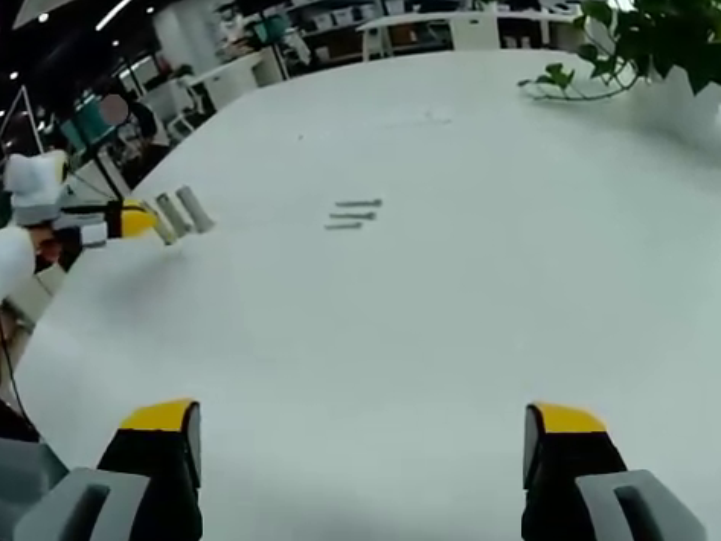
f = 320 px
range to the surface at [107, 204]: 285 mm.
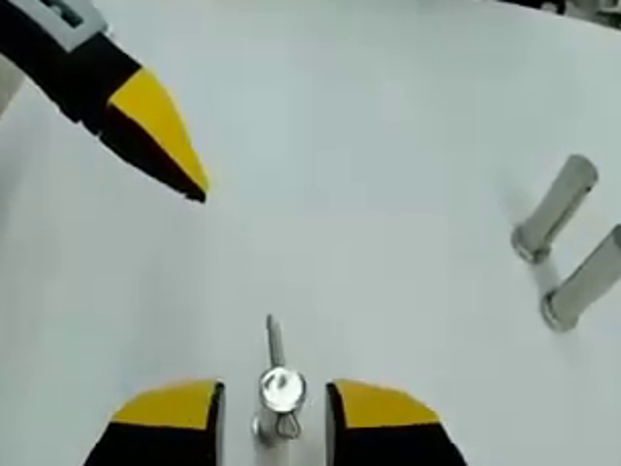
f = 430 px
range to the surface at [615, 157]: 297 mm.
